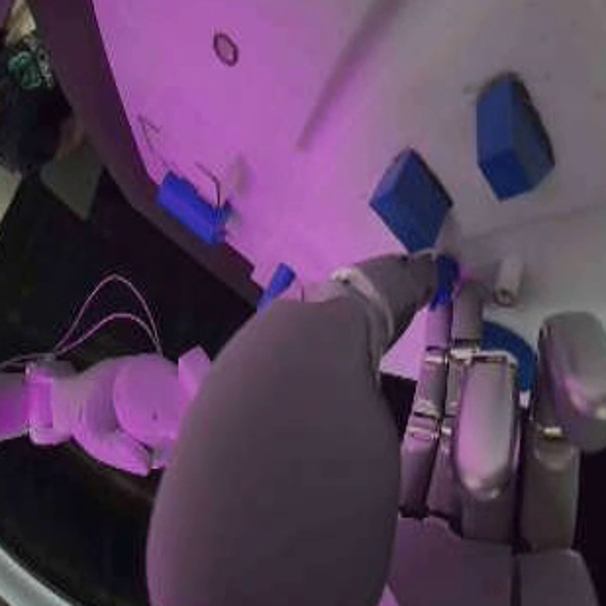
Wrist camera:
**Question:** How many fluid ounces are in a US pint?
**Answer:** 16 US fluid ounces.

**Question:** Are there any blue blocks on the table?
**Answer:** Yes, there are.

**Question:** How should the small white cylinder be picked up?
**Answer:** Pinch it gently by its sides.

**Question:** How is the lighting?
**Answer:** A strong purple-pink tint covers much of the scene, especially the left side.

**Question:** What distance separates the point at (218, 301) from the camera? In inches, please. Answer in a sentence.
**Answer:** It's 32.9 in away.

